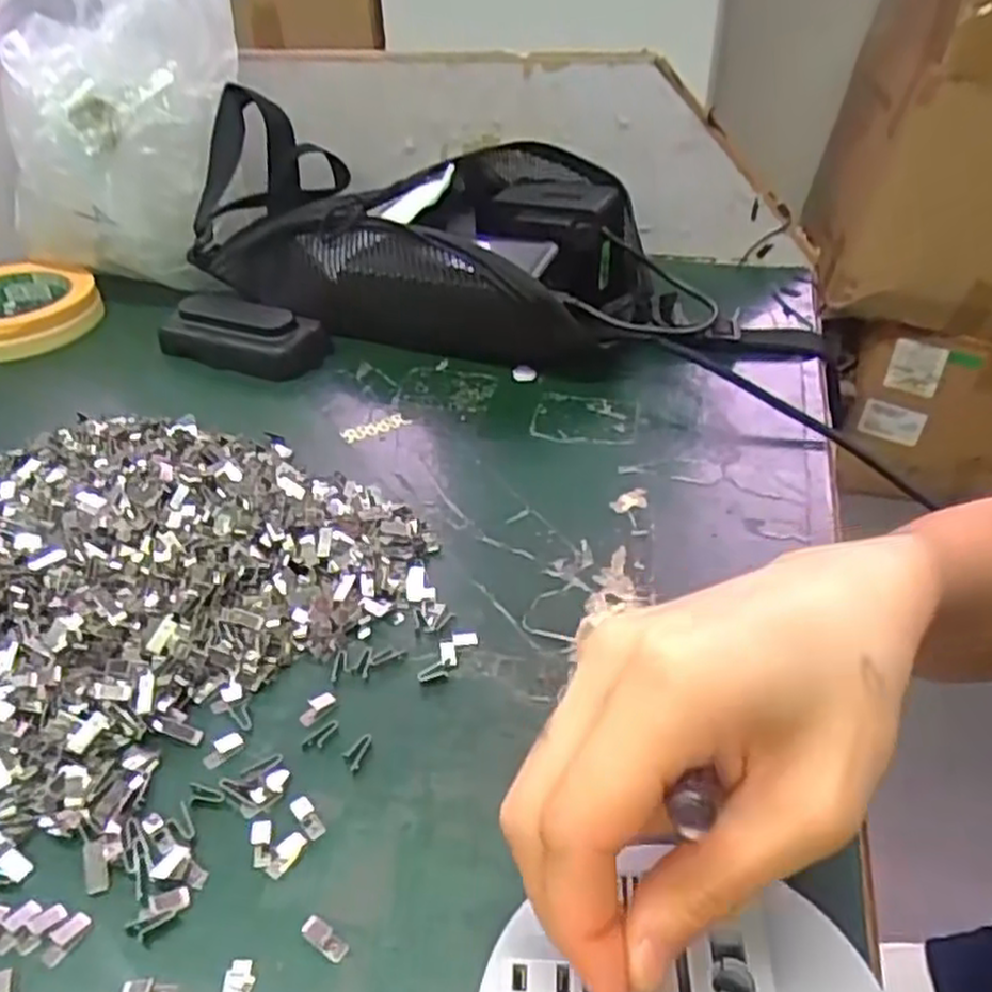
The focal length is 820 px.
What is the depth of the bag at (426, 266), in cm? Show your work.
Edge pixels: (200, 196), (653, 284)
Real size ≈ 30.0 cm
Apparent size = √((653 − 200)² + (284 − 196)²) = 461 px
Depth = focal length × real size / apparent size = 820 × 30.0 / 461 = 53.4 cm
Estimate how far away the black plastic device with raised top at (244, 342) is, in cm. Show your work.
Edge pixels: (170, 316), (324, 359)
Real size ≈ 10.0 cm
Apparent size = √((324 − 170)² + (359 − 316)²) = 160 px
Depth = focal length × real size / apparent size = 820 × 10.0 / 160 = 51.2 cm
